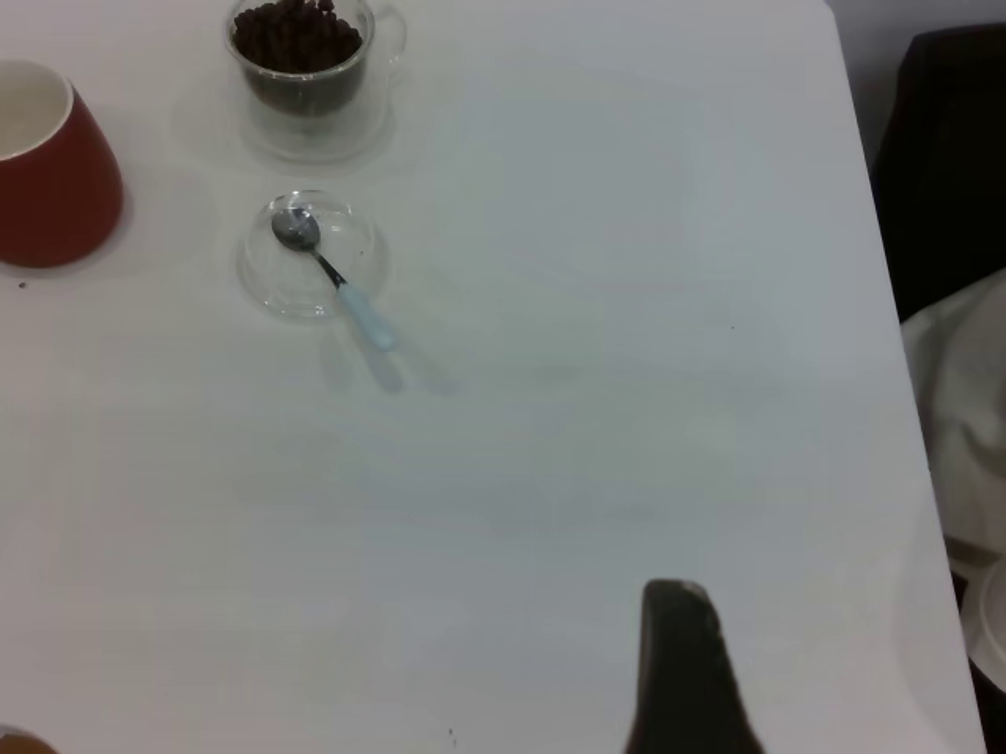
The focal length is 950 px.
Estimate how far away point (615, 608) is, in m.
0.477
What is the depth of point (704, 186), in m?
0.627
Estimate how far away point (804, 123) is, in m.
0.662
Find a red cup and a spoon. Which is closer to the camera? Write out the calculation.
Red cup: pixel (60, 181), depth ≈ 50.8 cm
Spoon: pixel (294, 228), depth ≈ 57.9 cm
Compare the depths: 50.8 < 57.9
Answer: red cup
